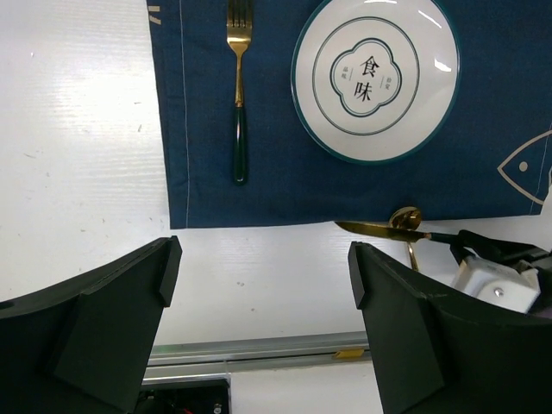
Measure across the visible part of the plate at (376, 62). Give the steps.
Real size ≈ 17.9 cm
Opposite edges: (291, 81), (457, 81)
Size in the image = 457 - 291 = 166 px
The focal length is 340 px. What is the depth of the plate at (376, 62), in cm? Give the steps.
Distance = focal length * real size / size in the image = 340 * 17.9 / 166 = 36.7 cm
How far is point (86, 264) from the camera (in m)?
0.389
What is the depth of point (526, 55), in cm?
36.9
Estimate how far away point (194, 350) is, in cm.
44.1
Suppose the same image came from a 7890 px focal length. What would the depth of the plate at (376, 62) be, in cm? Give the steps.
Distance = focal length * real size / size in the image = 7890 * 17.9 / 166 = 850.8 cm
